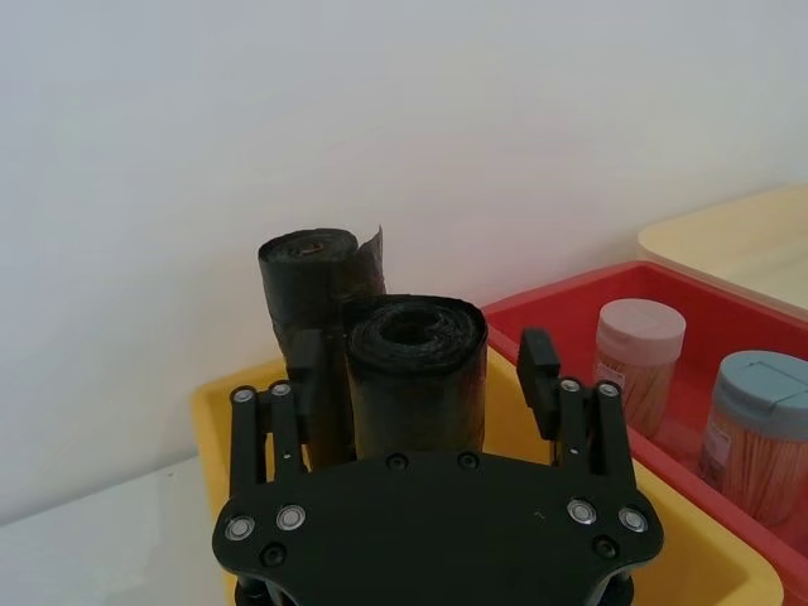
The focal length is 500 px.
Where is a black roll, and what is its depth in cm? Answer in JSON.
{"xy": [413, 347], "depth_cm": 15.5}
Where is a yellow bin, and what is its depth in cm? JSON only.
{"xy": [705, 567], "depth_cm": 18.7}
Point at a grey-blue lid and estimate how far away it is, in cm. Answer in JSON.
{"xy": [761, 385], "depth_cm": 24.4}
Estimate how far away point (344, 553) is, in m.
0.095
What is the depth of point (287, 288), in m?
0.219
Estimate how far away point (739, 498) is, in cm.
26.5
